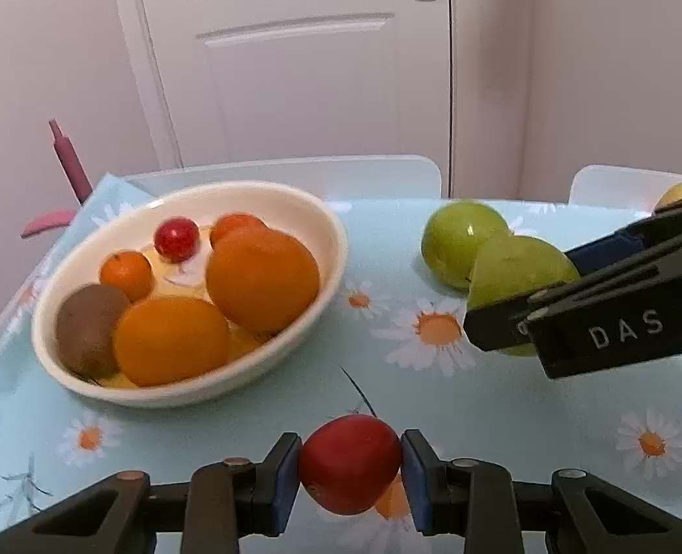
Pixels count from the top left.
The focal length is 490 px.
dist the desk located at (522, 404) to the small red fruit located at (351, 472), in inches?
5.2 in
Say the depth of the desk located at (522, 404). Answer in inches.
8.7 in
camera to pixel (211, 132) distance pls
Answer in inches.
50.5 in
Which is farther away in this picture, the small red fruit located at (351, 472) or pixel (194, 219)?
Pixel (194, 219)
